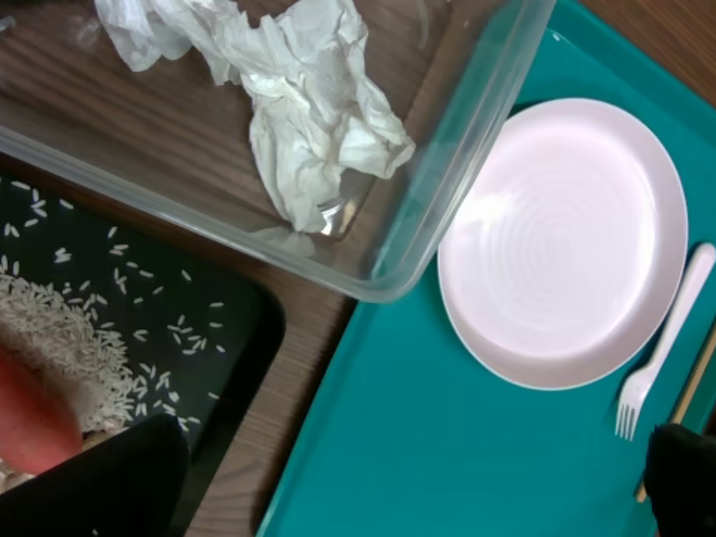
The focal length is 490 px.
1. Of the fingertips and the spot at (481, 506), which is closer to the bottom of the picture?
the spot at (481, 506)
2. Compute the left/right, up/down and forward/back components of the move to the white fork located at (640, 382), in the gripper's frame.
16.8 cm to the right, 16.3 cm down, 21.8 cm forward
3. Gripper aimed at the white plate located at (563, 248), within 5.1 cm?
no
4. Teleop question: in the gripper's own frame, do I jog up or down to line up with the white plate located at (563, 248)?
down
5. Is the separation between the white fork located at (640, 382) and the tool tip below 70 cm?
yes
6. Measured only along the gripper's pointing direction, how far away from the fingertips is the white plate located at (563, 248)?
roughly 23.0 cm
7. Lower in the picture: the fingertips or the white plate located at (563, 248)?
the fingertips
